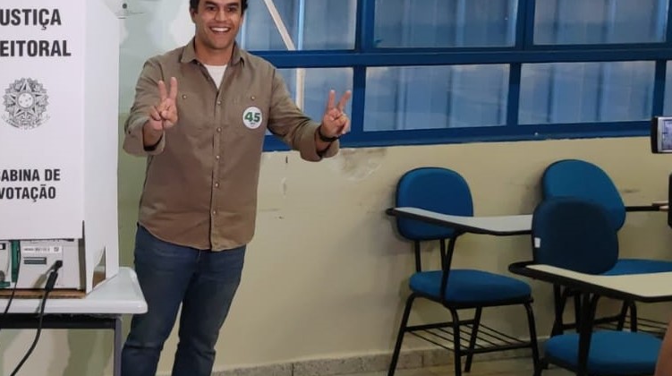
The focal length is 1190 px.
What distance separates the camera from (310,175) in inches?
186

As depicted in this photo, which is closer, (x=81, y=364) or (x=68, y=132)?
(x=68, y=132)

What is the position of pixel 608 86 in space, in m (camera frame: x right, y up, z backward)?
(1.24, 0.46, -5.49)

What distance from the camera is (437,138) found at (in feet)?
16.5

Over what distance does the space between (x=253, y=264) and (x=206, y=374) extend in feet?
2.78

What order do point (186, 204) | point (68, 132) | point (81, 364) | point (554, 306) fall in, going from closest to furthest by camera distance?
point (68, 132) < point (186, 204) < point (81, 364) < point (554, 306)

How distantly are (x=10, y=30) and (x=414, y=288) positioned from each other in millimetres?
2107

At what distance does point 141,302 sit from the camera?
3259mm

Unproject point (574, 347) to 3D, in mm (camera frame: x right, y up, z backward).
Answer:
(771, -518, -3955)

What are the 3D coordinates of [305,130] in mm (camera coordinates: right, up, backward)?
(-99, 188, -3861)

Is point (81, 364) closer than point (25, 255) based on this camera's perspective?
No

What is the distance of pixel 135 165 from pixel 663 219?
2.52m

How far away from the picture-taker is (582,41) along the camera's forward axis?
535 cm

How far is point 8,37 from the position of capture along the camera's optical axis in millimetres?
3119

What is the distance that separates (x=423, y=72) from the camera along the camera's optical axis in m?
5.08

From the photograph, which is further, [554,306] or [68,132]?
[554,306]

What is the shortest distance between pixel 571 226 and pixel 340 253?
969 mm

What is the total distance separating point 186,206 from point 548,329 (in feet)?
7.25

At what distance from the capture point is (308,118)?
3.89 metres

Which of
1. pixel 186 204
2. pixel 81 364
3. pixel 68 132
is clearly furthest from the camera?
pixel 81 364

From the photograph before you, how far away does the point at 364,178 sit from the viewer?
4.84 meters

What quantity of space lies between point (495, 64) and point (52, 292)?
8.35 feet

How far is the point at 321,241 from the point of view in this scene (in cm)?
480
